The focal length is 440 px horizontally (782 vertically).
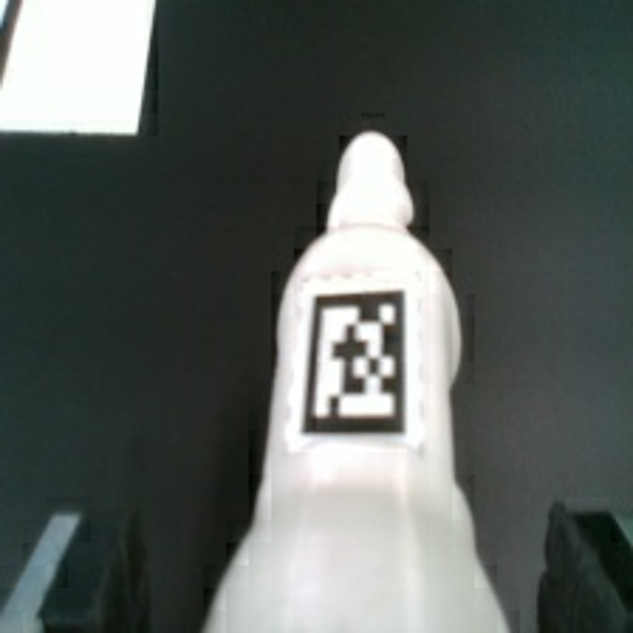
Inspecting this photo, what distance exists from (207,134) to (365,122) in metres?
0.06

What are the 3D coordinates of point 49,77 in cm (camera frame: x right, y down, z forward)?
(-10.2, -4.9, 16.8)

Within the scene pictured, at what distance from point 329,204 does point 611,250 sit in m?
0.10

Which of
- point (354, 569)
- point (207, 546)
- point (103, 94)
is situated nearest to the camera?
point (354, 569)

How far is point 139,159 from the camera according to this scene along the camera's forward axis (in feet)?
0.52

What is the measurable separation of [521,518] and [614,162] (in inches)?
3.68

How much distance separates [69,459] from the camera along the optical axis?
0.12 meters

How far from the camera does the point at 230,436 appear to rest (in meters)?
0.13

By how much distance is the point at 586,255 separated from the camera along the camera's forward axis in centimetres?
15.4

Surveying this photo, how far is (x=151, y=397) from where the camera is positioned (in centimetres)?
13.2

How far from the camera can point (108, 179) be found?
15.5 cm

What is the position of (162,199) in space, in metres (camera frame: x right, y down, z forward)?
(-0.054, -0.022, 0.154)

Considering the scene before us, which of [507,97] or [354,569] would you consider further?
[507,97]

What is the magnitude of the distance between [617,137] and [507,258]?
0.06 meters

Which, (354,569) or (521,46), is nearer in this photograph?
(354,569)

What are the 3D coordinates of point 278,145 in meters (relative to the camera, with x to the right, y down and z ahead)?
(-0.016, -0.034, 0.163)

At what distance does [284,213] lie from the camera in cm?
15.4

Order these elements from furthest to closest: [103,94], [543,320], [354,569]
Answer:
[103,94] > [543,320] > [354,569]

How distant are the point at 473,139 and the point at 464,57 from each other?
0.03 m

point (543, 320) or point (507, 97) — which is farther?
point (507, 97)

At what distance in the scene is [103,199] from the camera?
152 millimetres

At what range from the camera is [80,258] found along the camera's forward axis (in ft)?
0.48

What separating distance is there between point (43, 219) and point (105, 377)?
1.68 inches
